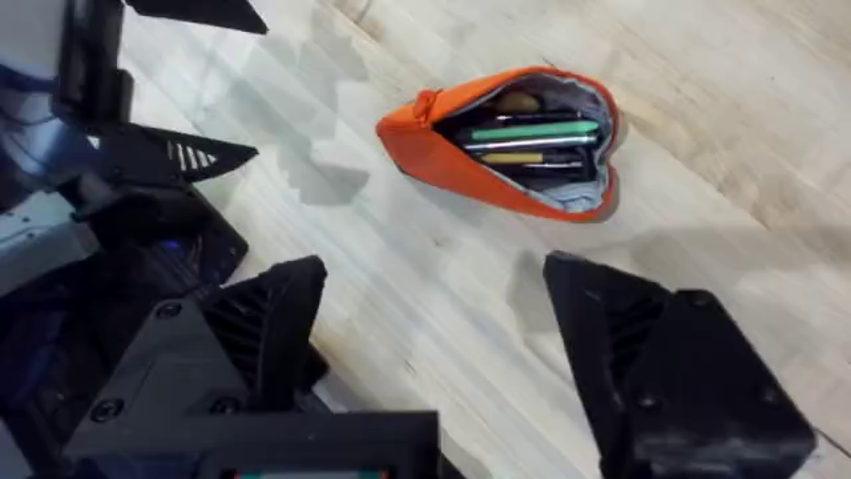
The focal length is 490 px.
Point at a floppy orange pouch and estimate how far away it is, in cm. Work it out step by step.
Position in the image: (480, 127)
Opposite edges: (395, 111), (609, 154)
Size in the image = sqrt((609 - 395)**2 + (154 - 111)**2) = 218 px
Real size ~ 19.8 cm
Distance from the camera = focal length * real size / size in the image = 490 * 19.8 / 218 = 44.5 cm
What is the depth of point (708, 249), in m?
0.434
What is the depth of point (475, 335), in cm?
50.9
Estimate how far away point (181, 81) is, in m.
0.630
